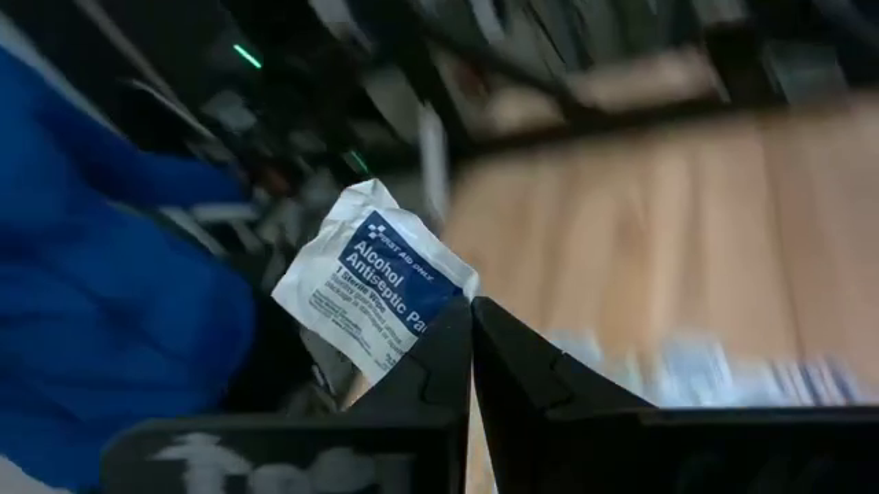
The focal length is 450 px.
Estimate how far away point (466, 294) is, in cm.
11.4
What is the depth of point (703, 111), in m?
0.550
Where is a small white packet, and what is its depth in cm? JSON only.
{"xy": [374, 279], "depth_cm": 12.3}
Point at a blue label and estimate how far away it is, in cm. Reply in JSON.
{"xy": [414, 288], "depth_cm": 11.9}
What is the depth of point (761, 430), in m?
0.037
